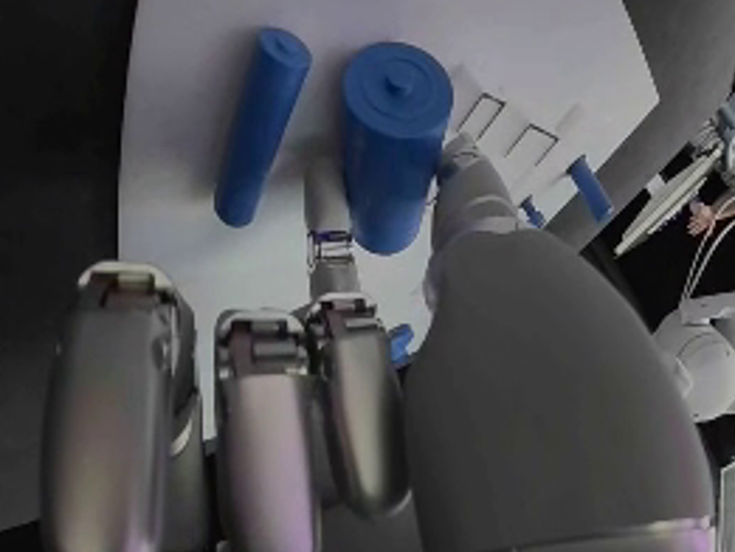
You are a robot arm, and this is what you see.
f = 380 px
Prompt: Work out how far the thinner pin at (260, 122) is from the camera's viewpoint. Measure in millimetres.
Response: 90

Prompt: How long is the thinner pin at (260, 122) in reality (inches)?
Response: 2.0

